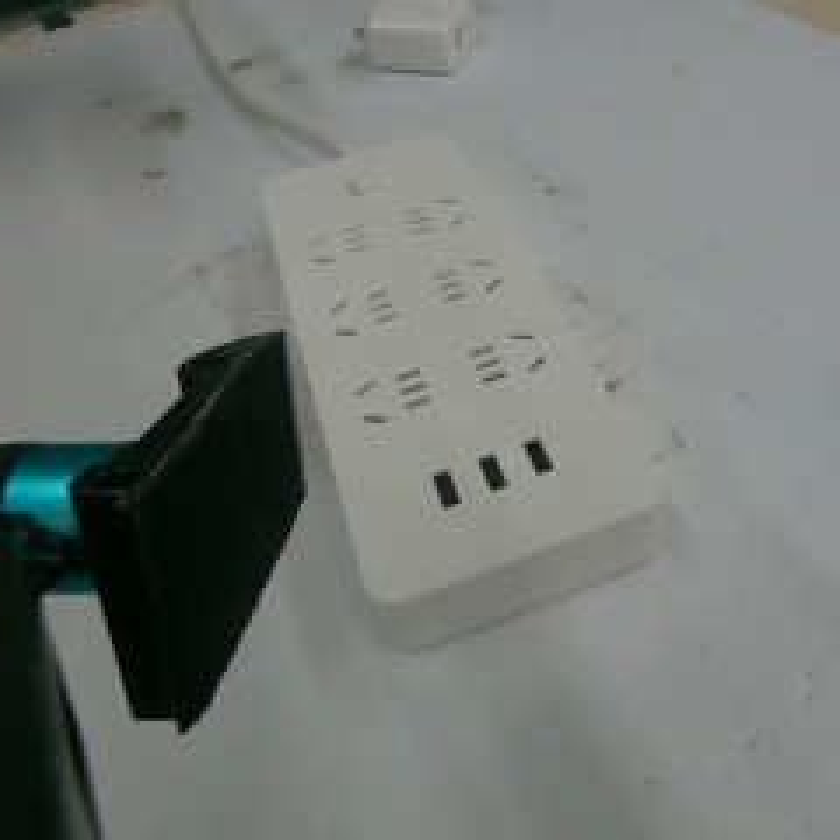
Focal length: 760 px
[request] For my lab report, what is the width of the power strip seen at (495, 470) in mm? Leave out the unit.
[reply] 83
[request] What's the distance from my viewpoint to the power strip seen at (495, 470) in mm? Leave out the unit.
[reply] 217
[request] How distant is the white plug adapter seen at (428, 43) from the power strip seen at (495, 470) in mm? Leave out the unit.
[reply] 304
